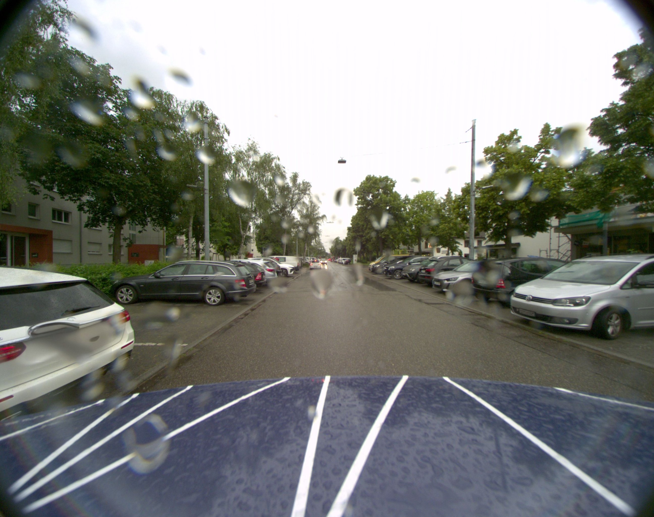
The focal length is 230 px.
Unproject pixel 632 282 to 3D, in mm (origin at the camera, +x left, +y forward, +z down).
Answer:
(-5943, 4490, 413)

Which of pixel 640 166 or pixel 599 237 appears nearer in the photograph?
pixel 640 166

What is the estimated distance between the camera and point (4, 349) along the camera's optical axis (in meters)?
1.91

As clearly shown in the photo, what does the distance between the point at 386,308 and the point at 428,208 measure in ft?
101

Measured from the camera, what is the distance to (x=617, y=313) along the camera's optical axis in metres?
4.34

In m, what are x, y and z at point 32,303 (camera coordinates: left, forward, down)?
(2.80, 2.17, 0.40)

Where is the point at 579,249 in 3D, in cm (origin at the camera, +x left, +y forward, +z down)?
(-2053, 1878, -91)

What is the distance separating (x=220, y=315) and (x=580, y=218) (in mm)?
25360

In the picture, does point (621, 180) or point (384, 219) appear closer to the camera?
point (621, 180)

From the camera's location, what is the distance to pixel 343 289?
12.4 metres

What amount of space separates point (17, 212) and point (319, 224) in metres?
31.0

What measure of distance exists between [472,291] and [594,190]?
8.69 m

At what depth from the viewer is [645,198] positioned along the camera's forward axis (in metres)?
11.1

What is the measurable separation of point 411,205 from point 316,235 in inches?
618

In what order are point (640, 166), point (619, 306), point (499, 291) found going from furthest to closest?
1. point (640, 166)
2. point (499, 291)
3. point (619, 306)

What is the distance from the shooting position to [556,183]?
1499cm

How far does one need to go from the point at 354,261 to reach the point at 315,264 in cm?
2078

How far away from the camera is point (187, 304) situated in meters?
8.36

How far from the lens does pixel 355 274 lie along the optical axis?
79.2 ft

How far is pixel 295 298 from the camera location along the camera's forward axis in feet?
31.9

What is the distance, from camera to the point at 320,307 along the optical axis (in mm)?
7863

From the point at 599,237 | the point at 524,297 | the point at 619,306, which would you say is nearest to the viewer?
the point at 619,306

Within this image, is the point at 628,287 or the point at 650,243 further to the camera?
the point at 650,243
